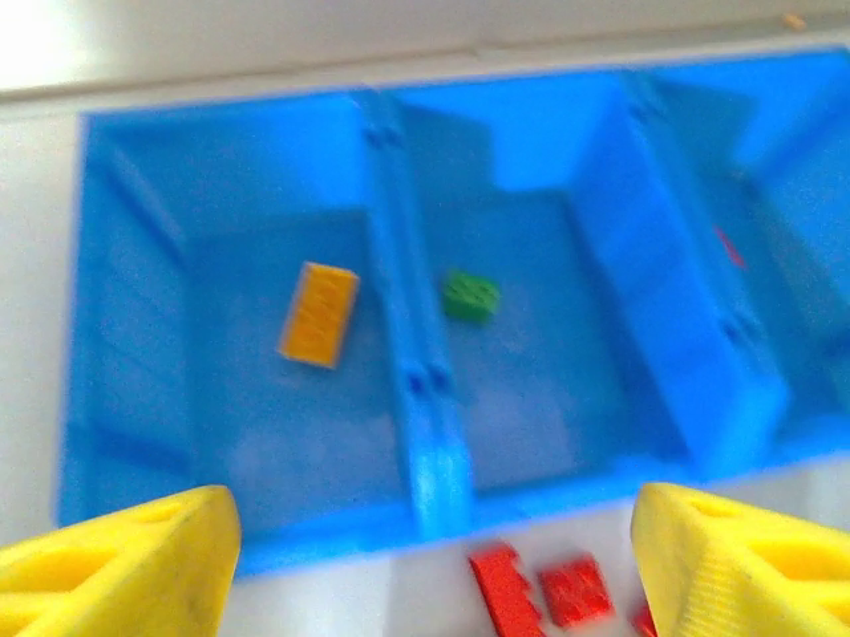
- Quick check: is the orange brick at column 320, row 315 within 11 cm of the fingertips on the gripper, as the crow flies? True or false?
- False.
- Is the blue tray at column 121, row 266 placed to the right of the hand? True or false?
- False.
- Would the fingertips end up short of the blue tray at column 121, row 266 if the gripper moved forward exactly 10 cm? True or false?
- True.
